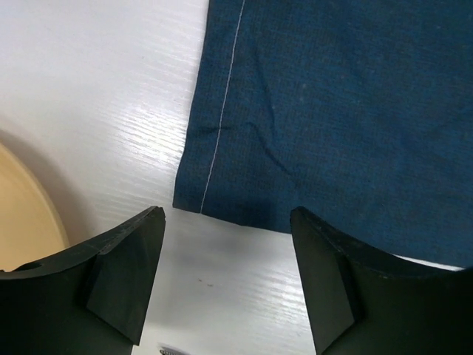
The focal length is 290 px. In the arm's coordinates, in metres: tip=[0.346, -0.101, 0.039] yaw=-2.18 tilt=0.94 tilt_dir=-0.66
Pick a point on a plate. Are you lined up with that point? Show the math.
Plate: pixel (32, 231)
Where the gripper would land if lowered straight down: (226, 210)
Gap right in the picture ≈ -0.117 m
Gap up in the picture ≈ -0.011 m
Picture right, in the arm's axes = (cos(yaw), sin(yaw)) = (cos(-2.18), sin(-2.18)) = (-0.572, -0.820)
Picture up, in the arm's axes = (-sin(yaw), cos(yaw)) = (0.820, -0.572)
Move = gap right · picture right + gap up · picture up = -0.117 · (-0.572, -0.820) + (-0.011) · (0.820, -0.572) = (0.058, 0.102) m
Goal = tip + move = (0.346, -0.101) + (0.058, 0.102) = (0.404, 0.001) m
Distance to move = √(0.058² + 0.102²) = 0.117 m
Lined up (within 0.02 m)? 0.117 ≥ 0.02, so no
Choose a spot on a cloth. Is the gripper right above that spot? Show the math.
Cloth: pixel (332, 106)
Where the gripper would land if lowered straight down: (226, 210)
Gap right in the picture ≈ 0.067 m
Gap up in the picture ≈ 0.064 m
Picture right, in the arm's axes = (cos(yaw), sin(yaw)) = (cos(-2.18), sin(-2.18)) = (-0.572, -0.820)
Picture up, in the arm's axes = (-sin(yaw), cos(yaw)) = (0.820, -0.572)
Move = gap right · picture right + gap up · picture up = 0.067 · (-0.572, -0.820) + 0.064 · (0.820, -0.572) = (0.014, -0.092) m
Goal = tip + move = (0.346, -0.101) + (0.014, -0.092) = (0.360, -0.193) m
Distance to move = √(0.014² + (-0.092)²) = 0.093 m
Lined up (within 0.02 m)? 0.093 ≥ 0.02, so no
